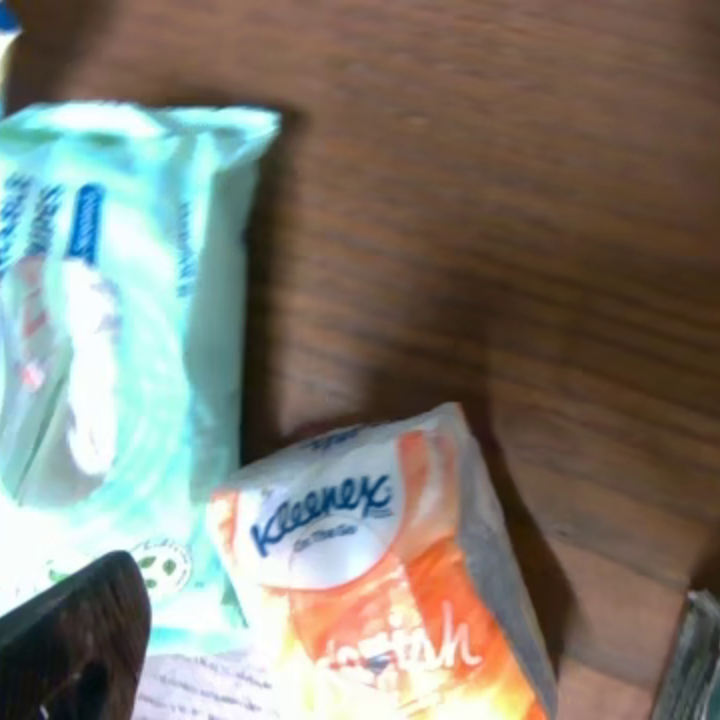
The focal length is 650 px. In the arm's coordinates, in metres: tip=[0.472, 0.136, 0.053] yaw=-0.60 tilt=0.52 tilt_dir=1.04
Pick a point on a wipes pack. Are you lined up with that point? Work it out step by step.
Wipes pack: pixel (105, 191)
Going straight down, the gripper lands at: (453, 550)
Offset right in the picture: about -0.070 m
Offset up in the picture: about 0.070 m
Picture right, in the arm's axes = (cos(yaw), sin(yaw)) = (cos(-0.60), sin(-0.60)) = (0.825, -0.565)
Picture up, in the arm's axes = (-sin(yaw), cos(yaw)) = (0.565, 0.825)
Move = offset right * picture right + offset up * picture up = -0.070 * (0.825, -0.565) + 0.070 * (0.565, 0.825) = (-0.018, 0.097) m
Target = tip + move = (0.472, 0.136) + (-0.018, 0.097) = (0.454, 0.233) m
Length of the move = sqrt((-0.018)^2 + 0.097^2) = 0.099 m
Lined up (within 0.02 m)? 0.099 >= 0.02, so no
